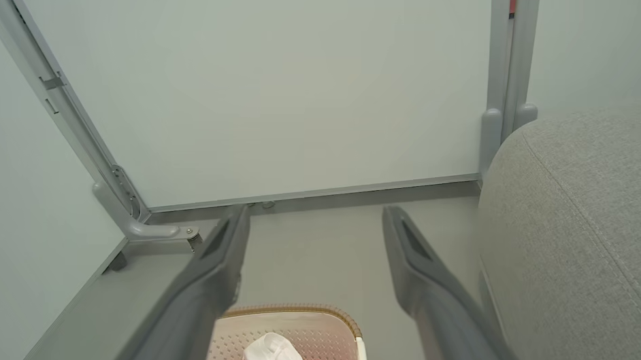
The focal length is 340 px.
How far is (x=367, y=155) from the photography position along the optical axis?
81.1 cm

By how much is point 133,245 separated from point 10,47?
58.5 cm

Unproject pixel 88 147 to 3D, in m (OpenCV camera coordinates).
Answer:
(-0.590, -0.084, 0.810)

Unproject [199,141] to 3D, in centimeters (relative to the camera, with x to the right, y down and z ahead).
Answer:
(-31.1, -9.8, 84.2)

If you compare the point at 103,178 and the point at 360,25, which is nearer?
the point at 360,25

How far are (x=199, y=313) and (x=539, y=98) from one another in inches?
31.62

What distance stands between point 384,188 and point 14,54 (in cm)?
86.2

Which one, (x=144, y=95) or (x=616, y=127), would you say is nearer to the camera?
(x=616, y=127)

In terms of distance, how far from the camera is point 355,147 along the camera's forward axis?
2.633ft

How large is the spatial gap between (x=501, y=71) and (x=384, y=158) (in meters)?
0.296

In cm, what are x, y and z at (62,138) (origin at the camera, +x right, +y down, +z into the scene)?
(-58.5, -9.4, 71.9)

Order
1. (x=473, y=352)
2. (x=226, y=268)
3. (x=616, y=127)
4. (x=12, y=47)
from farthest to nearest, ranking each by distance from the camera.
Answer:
(x=12, y=47) > (x=616, y=127) > (x=226, y=268) > (x=473, y=352)

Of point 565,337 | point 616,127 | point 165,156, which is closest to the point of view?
point 565,337

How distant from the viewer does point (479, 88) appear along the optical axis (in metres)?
0.700

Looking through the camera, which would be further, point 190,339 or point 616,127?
point 616,127

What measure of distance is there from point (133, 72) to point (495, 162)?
77.2 centimetres

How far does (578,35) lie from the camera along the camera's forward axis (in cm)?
62.4

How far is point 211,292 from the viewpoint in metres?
0.079

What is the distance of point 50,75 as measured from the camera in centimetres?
74.4

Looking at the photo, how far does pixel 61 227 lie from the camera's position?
27.34 inches

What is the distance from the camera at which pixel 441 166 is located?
2.638ft

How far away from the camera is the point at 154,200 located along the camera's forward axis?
0.971 m

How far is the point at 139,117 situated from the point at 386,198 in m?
0.675
